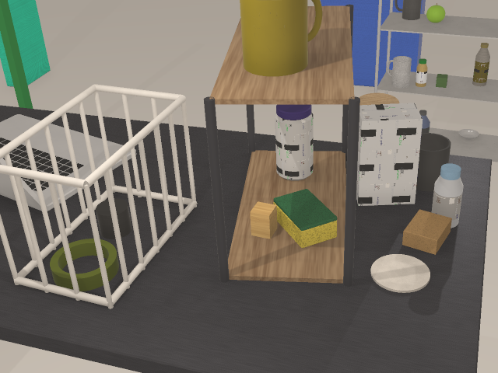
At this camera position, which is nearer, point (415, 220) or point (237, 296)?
point (237, 296)

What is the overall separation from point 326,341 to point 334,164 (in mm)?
455

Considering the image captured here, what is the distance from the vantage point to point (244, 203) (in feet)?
3.806

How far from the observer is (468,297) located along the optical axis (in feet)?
3.088

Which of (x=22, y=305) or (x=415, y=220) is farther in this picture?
(x=415, y=220)

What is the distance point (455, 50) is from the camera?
3.886 m

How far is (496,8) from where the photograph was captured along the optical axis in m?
4.507

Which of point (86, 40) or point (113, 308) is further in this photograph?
point (86, 40)

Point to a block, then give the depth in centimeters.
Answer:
(264, 220), 105.4 centimeters

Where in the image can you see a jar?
[294, 141]

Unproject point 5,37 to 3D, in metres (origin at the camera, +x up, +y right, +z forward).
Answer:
(0.584, -0.956, 2.650)

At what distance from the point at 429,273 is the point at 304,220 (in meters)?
0.200

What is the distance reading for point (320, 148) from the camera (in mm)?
1331

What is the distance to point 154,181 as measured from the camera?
125.5cm

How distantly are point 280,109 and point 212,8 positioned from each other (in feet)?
12.582

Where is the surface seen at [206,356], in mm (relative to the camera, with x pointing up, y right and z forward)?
(-219, -55, 870)

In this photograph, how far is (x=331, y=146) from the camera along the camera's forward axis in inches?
52.65

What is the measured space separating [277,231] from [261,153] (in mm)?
266

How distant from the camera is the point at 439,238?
101.8 cm
